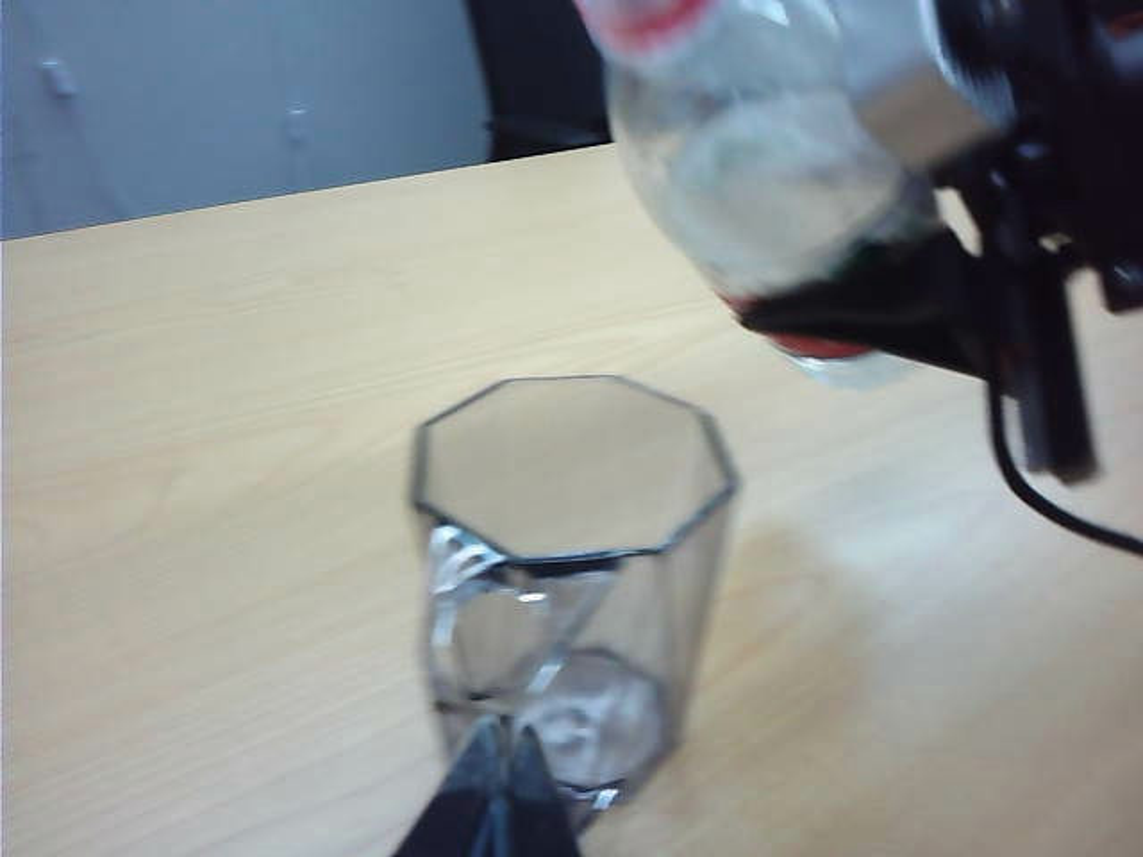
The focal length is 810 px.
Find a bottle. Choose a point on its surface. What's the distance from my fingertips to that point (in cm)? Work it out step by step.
Where the fingertips would meet: pixel (507, 755), depth ~ 9.5 cm
Bottle: pixel (752, 161), depth ~ 19.8 cm
Ahead = object depth - fingertip depth = 19.8 - 9.5 = 10.3 cm
Right of the fingertips ~ 5.0 cm
Down from the fingertips ~ -10.4 cm
Total distance = sqrt(ahead**2 + right**2 + down**2) = sqrt(10.3**2 + 5.0**2 + (-10.4)**2) = 15.5 cm
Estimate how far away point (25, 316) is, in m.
0.494
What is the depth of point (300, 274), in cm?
55.3
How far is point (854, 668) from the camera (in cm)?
27.5
